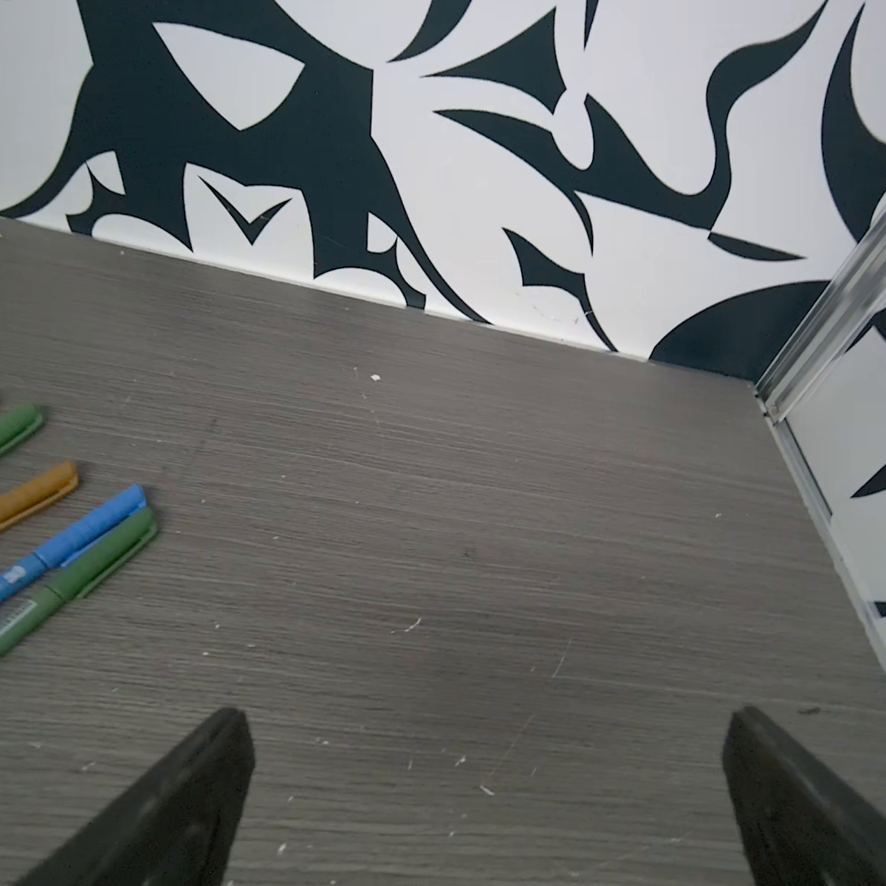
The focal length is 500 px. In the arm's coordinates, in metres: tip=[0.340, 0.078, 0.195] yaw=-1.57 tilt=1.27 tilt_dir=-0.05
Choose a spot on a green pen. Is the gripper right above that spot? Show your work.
Green pen: pixel (121, 543)
Spot straight below the gripper: (416, 882)
Offset right in the image ≈ -0.183 m
Offset up in the image ≈ 0.138 m
Image right, in the arm's axes = (cos(yaw), sin(yaw)) = (cos(-1.57), sin(-1.57)) = (0.001, -1.000)
Image up, in the arm's axes = (-sin(yaw), cos(yaw)) = (1.000, 0.001)
Move = offset right · image right + offset up · image up = -0.183 · (0.001, -1.000) + 0.138 · (1.000, 0.001) = (0.138, 0.183) m
Target = tip + move = (0.340, 0.078) + (0.138, 0.183) = (0.478, 0.261) m
Length of the move = √(0.138² + 0.183²) = 0.229 m
Lined up (within 0.02 m)? 0.229 ≥ 0.02, so no
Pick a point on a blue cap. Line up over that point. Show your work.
Blue cap: pixel (67, 545)
Spot straight below the gripper: (416, 882)
Offset right in the image ≈ -0.208 m
Offset up in the image ≈ 0.132 m
Image right, in the arm's axes = (cos(yaw), sin(yaw)) = (cos(-1.57), sin(-1.57)) = (0.001, -1.000)
Image up, in the arm's axes = (-sin(yaw), cos(yaw)) = (1.000, 0.001)
Move = offset right · image right + offset up · image up = -0.208 · (0.001, -1.000) + 0.132 · (1.000, 0.001) = (0.132, 0.208) m
Target = tip + move = (0.340, 0.078) + (0.132, 0.208) = (0.472, 0.286) m
Length of the move = √(0.132² + 0.208²) = 0.246 m
Lined up to begin with (within 0.02 m)? 0.246 ≥ 0.02, so no
